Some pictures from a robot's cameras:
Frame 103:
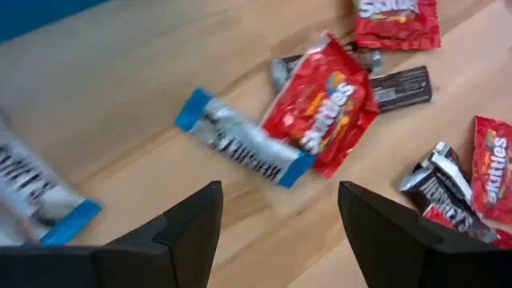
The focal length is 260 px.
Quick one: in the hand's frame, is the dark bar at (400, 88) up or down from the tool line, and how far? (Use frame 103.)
Up by 2.9 cm

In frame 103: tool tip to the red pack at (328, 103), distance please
About 9.3 cm

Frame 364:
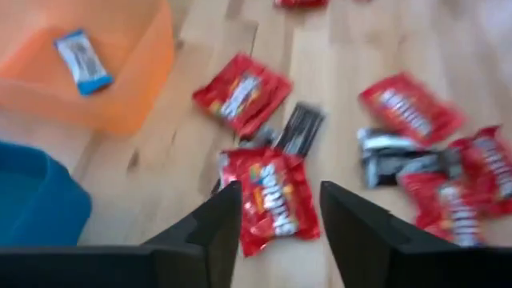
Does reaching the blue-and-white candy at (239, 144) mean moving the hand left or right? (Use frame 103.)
Left

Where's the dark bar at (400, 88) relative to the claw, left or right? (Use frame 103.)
Right

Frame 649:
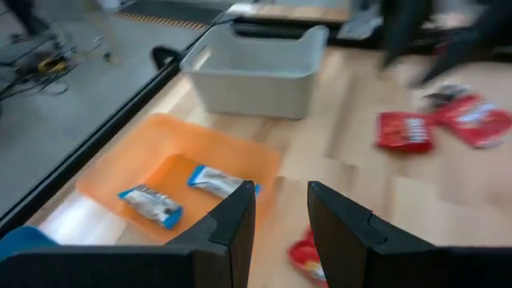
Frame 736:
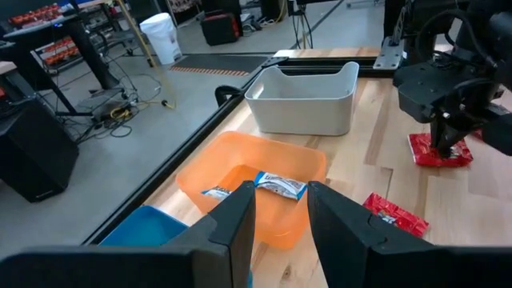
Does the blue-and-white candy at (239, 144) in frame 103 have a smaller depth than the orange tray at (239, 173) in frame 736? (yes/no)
Yes

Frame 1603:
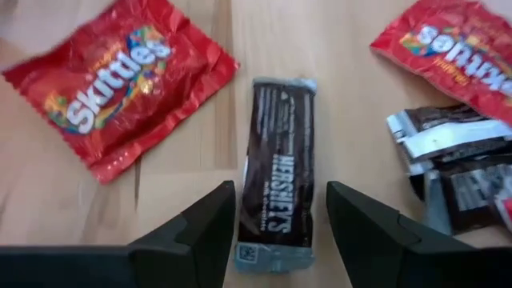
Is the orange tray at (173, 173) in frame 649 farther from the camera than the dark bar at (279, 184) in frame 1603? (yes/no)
Yes

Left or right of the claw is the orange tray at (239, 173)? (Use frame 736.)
Left

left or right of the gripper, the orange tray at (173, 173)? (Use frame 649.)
Left

